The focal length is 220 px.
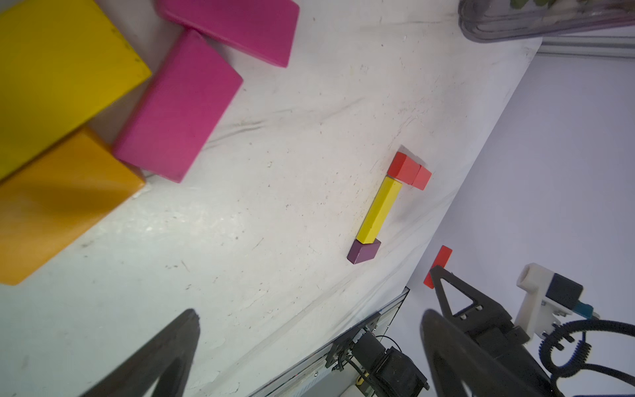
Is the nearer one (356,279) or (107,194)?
(107,194)

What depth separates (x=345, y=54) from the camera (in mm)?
162

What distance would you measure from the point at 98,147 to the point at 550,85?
0.831 metres

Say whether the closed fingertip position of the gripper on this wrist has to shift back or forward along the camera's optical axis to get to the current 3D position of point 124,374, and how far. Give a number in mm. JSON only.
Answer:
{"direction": "back", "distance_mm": 33}

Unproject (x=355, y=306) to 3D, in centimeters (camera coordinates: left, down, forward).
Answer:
(-8.5, 20.8, 44.5)

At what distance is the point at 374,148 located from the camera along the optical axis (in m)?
0.243

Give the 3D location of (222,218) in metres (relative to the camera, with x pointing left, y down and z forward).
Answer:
(0.063, 0.015, 0.155)

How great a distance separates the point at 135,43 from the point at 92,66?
0.022 m

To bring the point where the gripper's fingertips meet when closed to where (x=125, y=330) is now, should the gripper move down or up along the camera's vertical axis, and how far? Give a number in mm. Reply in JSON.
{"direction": "down", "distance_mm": 31}

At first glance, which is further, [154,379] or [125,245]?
[125,245]

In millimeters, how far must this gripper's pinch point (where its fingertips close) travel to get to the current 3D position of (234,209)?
93

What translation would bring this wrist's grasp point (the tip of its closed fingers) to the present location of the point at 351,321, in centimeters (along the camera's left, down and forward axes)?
(-8.1, 19.7, 37.3)

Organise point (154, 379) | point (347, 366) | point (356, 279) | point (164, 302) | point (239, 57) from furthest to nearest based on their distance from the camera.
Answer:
point (347, 366), point (356, 279), point (164, 302), point (239, 57), point (154, 379)

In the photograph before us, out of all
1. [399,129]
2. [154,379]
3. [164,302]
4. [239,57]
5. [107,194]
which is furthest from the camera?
[399,129]

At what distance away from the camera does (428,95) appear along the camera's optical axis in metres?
0.272

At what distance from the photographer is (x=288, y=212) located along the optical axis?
19.6 centimetres

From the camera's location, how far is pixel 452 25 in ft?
0.794

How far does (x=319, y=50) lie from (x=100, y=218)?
0.148 metres

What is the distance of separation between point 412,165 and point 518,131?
19.30 inches

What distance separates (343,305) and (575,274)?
1.850 feet

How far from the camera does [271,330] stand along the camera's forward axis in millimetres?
265

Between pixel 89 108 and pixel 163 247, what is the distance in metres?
0.082

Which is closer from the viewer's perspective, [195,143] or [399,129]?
[195,143]

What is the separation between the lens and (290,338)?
1.019ft

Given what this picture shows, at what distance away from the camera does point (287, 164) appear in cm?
17.2

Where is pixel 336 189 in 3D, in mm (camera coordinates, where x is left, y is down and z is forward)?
(-25, -6, 228)

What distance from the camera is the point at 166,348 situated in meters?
0.075
